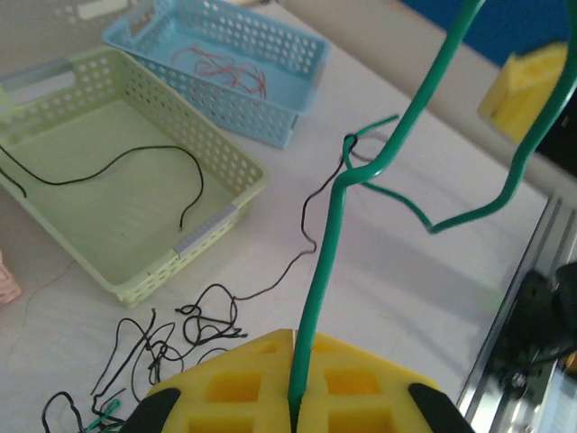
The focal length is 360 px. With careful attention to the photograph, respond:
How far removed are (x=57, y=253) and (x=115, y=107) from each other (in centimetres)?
23.3

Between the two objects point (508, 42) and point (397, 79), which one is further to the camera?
point (397, 79)

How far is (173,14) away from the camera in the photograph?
0.61m

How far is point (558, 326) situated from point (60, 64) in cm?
66.6

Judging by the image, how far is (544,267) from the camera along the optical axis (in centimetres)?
55.4

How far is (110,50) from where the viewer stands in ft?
1.50

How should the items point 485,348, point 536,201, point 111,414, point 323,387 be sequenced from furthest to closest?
point 536,201
point 485,348
point 111,414
point 323,387

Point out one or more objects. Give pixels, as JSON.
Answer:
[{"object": "green cable", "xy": [317, 271]}]

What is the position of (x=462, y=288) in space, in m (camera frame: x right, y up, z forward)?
(0.243, -0.101, 0.493)

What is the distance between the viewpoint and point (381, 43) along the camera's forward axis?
72.4 cm

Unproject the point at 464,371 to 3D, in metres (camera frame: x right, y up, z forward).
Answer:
(0.213, -0.188, 0.426)

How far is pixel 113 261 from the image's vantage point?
391 mm

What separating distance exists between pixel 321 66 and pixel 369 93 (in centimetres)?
15.5

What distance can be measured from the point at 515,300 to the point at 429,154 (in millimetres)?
276

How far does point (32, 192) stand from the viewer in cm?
40.8

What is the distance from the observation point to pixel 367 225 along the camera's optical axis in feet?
1.68

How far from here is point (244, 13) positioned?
0.59 m

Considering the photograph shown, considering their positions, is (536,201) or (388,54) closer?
(536,201)
